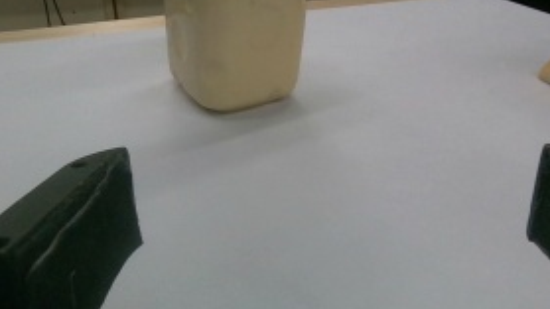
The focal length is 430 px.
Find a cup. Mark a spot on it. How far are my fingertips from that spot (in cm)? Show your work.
Where the fingertips would meet: pixel (326, 164), depth ≈ 11.4 cm
Cup: pixel (235, 16), depth ≈ 26.2 cm
Forward = object depth − fingertip depth = 26.2 − 11.4 = 14.8 cm
Right of the fingertips ≈ -4.3 cm
Down from the fingertips ≈ -8.1 cm
Distance = √(forward² + right² + down²) = √(14.8² + (-4.3)² + (-8.1)²) = 17.4 cm
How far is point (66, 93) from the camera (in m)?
0.310
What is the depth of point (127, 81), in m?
0.333
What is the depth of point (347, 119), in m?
0.314
